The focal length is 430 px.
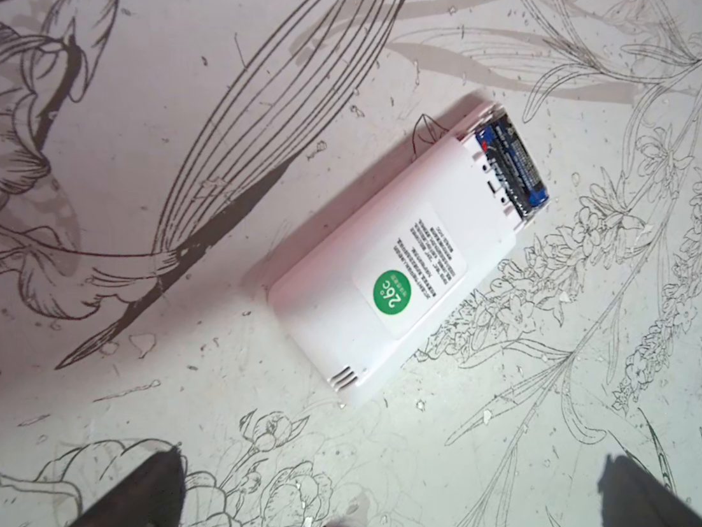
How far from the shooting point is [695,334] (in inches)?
9.99

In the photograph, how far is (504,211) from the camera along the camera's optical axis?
181 millimetres

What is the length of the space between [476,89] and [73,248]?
0.168 meters

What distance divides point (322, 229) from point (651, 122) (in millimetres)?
206

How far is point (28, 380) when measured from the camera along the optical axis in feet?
0.469

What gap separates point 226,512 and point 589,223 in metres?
0.208

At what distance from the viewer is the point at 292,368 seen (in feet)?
0.560

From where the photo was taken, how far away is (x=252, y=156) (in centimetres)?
16.0

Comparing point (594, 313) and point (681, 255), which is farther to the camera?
point (681, 255)

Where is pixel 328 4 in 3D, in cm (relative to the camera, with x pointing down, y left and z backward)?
(-9.5, 0.9, -16.5)

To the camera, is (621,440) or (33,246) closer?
(33,246)

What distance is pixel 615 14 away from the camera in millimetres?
217

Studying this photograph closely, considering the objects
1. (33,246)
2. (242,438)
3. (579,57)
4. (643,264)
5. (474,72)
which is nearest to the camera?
(33,246)

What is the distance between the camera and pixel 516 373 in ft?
0.678

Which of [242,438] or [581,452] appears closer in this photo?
[242,438]

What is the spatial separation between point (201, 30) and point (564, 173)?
0.175 meters

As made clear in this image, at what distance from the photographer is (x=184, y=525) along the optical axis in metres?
0.161

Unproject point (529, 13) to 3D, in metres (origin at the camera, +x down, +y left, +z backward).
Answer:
(-0.115, -0.088, -0.198)

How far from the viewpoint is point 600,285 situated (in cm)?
22.3

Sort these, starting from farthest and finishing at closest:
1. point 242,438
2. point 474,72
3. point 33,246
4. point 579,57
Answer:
1. point 579,57
2. point 474,72
3. point 242,438
4. point 33,246

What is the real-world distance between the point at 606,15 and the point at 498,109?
0.103 metres

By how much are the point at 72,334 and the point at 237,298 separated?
1.96 inches

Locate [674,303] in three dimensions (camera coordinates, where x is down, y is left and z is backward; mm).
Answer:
(22, -197, -245)
